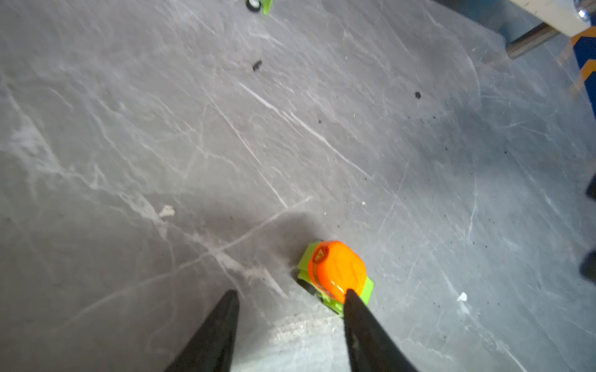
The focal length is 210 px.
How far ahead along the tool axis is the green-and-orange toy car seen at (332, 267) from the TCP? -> 0.7 inches from the fingertips.
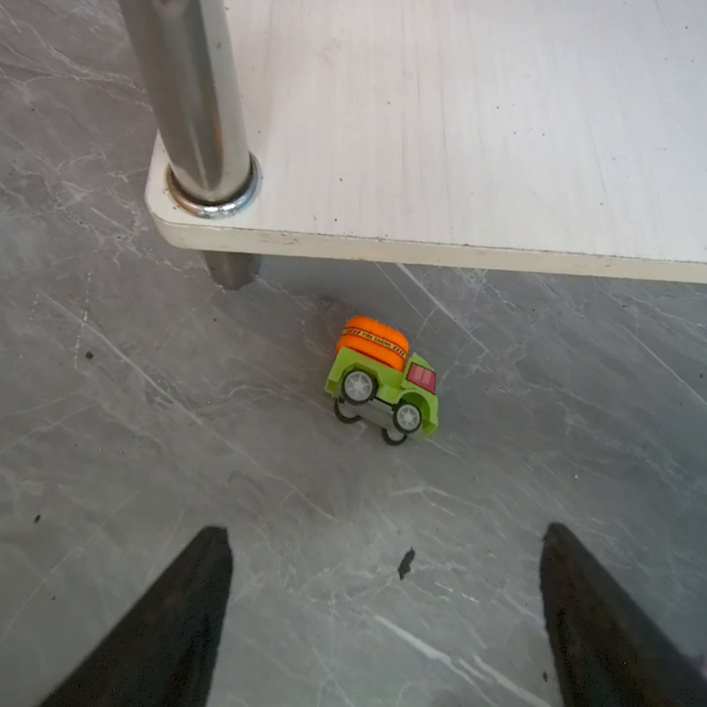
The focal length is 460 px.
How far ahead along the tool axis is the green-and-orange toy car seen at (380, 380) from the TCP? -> 3.5 inches from the fingertips.
